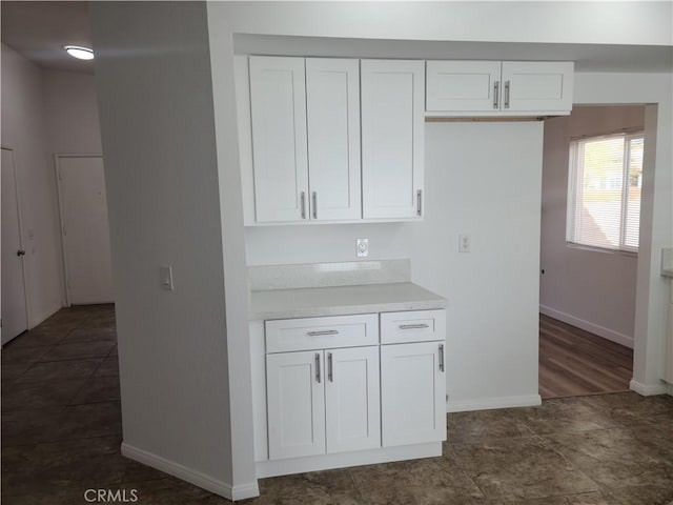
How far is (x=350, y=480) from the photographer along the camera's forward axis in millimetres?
2680

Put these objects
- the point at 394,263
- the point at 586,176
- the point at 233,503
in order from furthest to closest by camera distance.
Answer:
the point at 586,176 > the point at 394,263 > the point at 233,503

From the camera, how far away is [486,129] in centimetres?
327

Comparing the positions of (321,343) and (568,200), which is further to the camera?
(568,200)

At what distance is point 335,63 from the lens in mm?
2762

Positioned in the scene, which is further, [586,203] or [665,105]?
[586,203]

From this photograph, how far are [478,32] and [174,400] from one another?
2417 mm

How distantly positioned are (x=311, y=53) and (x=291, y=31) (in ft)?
0.96

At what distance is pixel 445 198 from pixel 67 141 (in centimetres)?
541

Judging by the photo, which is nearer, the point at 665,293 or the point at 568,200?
the point at 665,293

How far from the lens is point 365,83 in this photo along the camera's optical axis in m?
2.80

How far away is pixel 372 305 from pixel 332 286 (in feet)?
1.87

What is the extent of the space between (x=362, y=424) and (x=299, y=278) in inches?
37.2

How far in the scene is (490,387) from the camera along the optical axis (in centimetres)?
348

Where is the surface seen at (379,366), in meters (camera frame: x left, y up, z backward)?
(-0.22, -0.60, -2.72)

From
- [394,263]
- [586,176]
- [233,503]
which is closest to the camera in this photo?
[233,503]

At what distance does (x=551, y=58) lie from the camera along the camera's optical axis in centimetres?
297

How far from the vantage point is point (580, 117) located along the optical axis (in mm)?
5258

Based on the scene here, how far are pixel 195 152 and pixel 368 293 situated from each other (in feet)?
4.08

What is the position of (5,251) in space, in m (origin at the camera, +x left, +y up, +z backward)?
(3.25, 0.01, -5.12)

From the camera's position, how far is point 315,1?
243 centimetres

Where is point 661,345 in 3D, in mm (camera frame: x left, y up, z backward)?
(-2279, -652, -3645)

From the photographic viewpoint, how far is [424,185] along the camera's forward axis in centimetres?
320
